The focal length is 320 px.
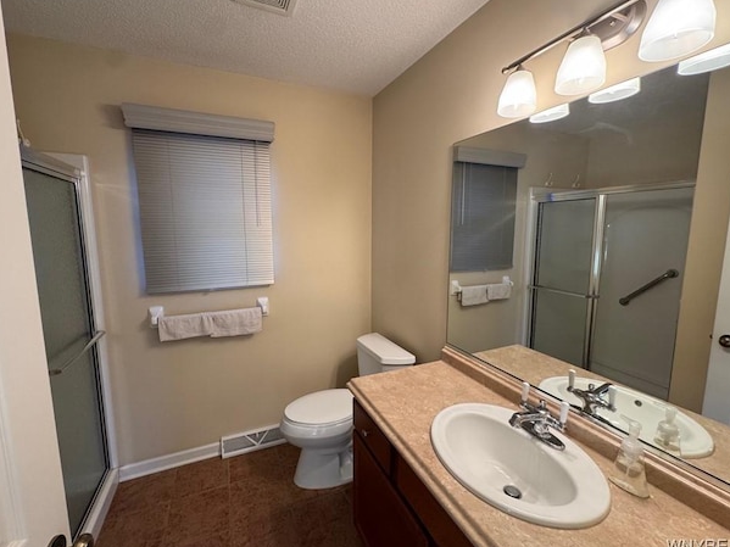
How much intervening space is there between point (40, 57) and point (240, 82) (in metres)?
0.89

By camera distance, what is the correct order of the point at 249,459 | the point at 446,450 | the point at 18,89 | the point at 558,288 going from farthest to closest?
the point at 249,459 > the point at 18,89 > the point at 558,288 > the point at 446,450

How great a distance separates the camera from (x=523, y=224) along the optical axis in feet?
4.17

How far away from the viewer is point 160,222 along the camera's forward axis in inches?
66.7

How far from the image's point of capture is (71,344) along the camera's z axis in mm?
1394

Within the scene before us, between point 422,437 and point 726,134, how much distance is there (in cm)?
108

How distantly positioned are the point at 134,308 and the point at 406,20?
2.00 meters

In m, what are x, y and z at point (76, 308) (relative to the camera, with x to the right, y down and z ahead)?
(-1.38, 0.17, 1.47)

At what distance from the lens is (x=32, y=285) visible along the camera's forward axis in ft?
1.72

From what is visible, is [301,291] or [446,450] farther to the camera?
[301,291]

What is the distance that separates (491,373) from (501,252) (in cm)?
51

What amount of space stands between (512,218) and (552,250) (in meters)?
0.21

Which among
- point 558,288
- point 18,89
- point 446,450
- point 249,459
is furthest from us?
point 249,459

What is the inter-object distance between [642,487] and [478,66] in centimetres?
151

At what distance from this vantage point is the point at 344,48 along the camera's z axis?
1.57 meters

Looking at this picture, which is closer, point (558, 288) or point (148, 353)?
point (558, 288)

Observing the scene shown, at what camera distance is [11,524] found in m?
0.43

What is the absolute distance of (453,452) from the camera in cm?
94

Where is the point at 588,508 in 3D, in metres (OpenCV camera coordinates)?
(0.50, 0.52, 0.73)

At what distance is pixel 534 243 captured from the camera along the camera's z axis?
1.25 metres

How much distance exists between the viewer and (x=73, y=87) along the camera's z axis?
1498 millimetres

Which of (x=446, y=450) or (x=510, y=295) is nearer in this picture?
(x=446, y=450)

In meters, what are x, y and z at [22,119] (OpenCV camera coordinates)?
(-1.62, -0.73, 1.44)
